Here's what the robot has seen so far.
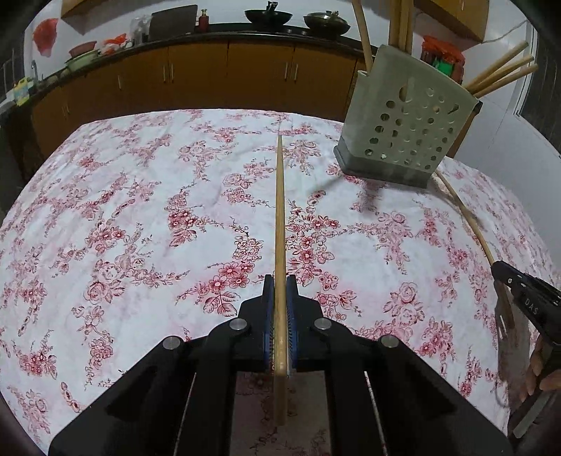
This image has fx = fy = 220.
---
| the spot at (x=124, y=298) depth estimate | 10.8 centimetres |
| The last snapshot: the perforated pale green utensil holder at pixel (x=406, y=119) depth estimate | 16.6 centimetres |
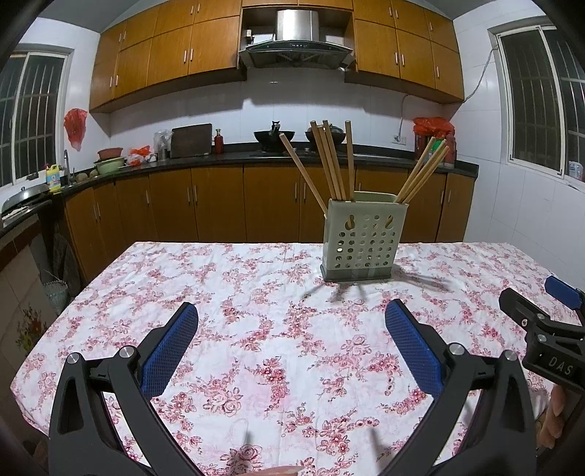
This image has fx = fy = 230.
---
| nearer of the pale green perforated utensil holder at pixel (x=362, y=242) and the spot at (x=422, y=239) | the pale green perforated utensil holder at pixel (x=362, y=242) |
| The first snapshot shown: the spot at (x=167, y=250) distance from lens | 13.7 centimetres |
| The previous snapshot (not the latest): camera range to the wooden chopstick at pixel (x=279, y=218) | 15.3 centimetres |
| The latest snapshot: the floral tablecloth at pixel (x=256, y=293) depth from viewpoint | 35.2 centimetres |
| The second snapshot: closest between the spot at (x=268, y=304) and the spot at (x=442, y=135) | the spot at (x=268, y=304) |
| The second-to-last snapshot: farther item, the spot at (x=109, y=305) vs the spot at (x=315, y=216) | the spot at (x=315, y=216) |
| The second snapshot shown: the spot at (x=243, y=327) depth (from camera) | 28.2 centimetres |
